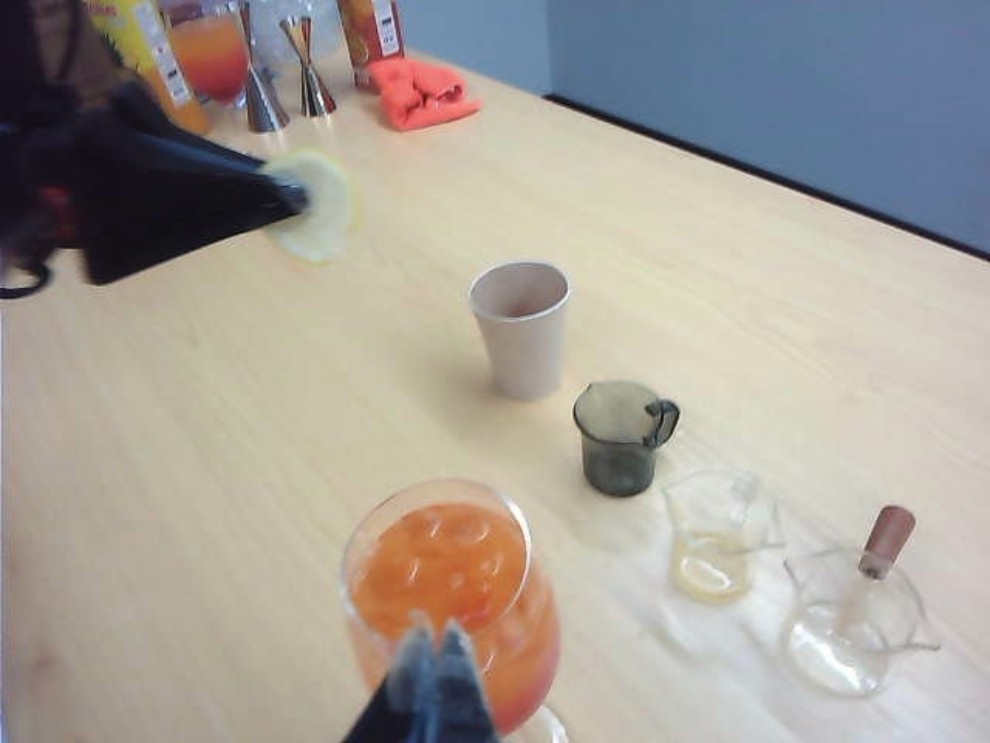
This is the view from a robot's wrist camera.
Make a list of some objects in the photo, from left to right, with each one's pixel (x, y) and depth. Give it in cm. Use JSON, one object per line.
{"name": "glass of orange drink", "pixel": [206, 37], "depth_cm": 95.8}
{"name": "metal jigger", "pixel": [265, 112], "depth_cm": 101.9}
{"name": "metal jigger", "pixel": [316, 98], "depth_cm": 105.0}
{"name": "red cloth", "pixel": [415, 95], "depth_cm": 99.0}
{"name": "glass of orange drink", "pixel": [440, 550], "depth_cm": 26.1}
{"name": "beige cup", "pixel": [518, 307], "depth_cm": 56.2}
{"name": "gray measuring cup", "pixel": [622, 424], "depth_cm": 49.5}
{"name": "clear glass pitcher", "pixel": [720, 519], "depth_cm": 46.6}
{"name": "clear glass pitcher", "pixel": [845, 629], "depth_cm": 40.4}

